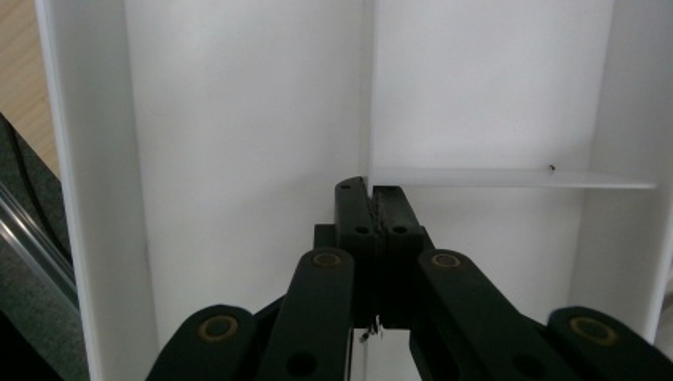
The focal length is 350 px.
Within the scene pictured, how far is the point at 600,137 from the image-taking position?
0.17 meters

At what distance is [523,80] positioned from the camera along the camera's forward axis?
6.62 inches

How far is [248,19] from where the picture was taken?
16.8 cm

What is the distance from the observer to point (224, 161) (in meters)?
0.18

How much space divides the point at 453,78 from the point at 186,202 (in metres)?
0.15

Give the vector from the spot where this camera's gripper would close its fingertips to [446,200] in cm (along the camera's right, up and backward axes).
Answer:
(4.8, 0.2, -6.6)

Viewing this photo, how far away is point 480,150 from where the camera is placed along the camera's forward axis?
17.5cm

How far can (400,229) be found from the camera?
86mm

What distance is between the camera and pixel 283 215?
0.18 m

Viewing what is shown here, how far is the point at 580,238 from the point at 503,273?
0.141 feet

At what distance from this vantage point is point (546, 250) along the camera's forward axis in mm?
184

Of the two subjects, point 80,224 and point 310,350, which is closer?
point 310,350

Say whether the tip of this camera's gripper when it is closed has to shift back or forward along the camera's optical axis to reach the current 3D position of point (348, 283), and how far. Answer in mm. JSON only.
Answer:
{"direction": "back", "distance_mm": 47}

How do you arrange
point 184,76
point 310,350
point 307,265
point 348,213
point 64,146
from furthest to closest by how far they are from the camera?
1. point 184,76
2. point 64,146
3. point 348,213
4. point 307,265
5. point 310,350

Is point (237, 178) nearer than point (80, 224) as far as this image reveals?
No

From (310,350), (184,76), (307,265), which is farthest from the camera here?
(184,76)

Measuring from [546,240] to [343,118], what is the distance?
4.96 inches

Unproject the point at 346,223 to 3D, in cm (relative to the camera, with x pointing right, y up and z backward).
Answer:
(0.3, -0.8, -8.8)

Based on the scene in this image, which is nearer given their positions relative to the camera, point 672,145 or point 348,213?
point 348,213

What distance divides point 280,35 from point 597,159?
0.17m

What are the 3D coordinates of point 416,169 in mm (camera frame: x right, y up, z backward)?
(41, 11, -175)

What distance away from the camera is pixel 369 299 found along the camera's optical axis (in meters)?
0.08

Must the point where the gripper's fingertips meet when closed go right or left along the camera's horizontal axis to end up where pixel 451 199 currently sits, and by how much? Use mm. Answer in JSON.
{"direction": "right", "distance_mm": 50}

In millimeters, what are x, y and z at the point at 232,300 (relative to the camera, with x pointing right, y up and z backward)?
(-59, -62, -195)

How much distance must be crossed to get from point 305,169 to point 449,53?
0.09 meters

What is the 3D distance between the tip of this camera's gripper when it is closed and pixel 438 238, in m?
0.09

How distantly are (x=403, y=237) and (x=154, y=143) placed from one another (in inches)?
5.97
